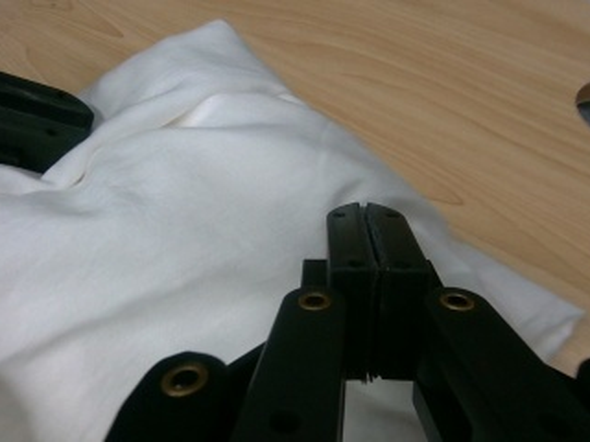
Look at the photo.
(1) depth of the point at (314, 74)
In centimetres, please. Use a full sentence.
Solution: Seen from the camera, the point at (314, 74) lies at a depth of 25.1 centimetres.
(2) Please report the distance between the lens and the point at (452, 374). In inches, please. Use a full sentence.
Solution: The point at (452, 374) lies at roughly 2.3 inches from the camera.
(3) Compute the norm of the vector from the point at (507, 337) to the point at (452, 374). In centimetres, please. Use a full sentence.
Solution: A straight line from the point at (507, 337) to the point at (452, 374) would be 1.1 centimetres long.
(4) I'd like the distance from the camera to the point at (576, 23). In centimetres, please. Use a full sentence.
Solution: In camera coordinates, the point at (576, 23) has a depth of 24.0 centimetres.
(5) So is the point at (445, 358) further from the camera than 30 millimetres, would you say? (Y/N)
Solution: Y.
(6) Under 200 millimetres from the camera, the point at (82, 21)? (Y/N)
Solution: N.
